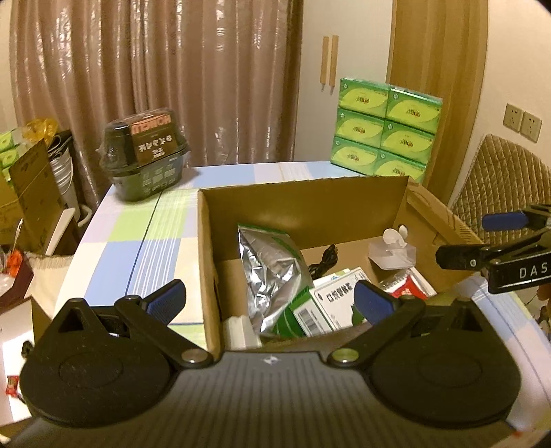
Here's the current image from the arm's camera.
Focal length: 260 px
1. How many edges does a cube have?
Twelve edges
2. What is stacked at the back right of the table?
It is a stack of small green boxes.
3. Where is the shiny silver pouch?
The shiny silver pouch is inside the open brown box.
4. Of the two, the open cardboard box at column 303, row 206 and the spot at pixel column 139, row 28, which is closest to the camera? Answer in a sentence.
The open cardboard box at column 303, row 206 is closest.
5. The silver foil pouch at column 271, row 275 closer than the dark wrapped bowl pack at column 148, row 159?
yes
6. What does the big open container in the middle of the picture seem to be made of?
Brown cardboard
7. Can you measure the open cardboard box at column 303, row 206 to the spot at pixel column 221, row 214? Tell me briefly.
About 0.110 meters, straight-line.
